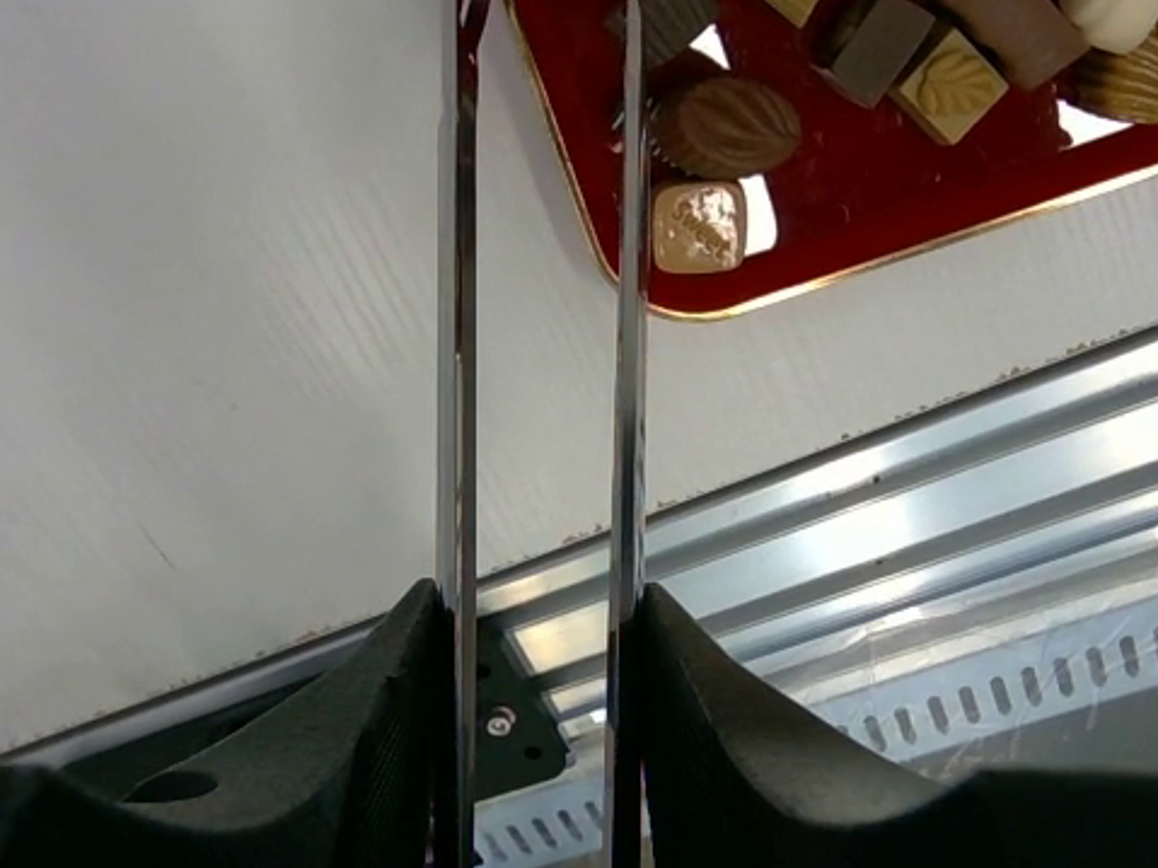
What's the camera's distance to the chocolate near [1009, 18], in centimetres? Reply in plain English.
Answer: The z-distance from the camera to the chocolate near [1009, 18] is 21.5 centimetres.
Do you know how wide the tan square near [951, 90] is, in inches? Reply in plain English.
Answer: Edge to edge, the tan square near [951, 90] spans 0.8 inches.
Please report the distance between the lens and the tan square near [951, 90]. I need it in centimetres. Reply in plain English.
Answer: From where the picture was taken, the tan square near [951, 90] is about 22.5 centimetres away.
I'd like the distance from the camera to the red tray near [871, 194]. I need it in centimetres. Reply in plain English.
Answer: The red tray near [871, 194] lies at roughly 25.0 centimetres from the camera.
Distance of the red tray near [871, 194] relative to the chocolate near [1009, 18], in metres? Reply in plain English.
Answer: Measured point to point, the chocolate near [1009, 18] and the red tray near [871, 194] are 0.050 metres apart.
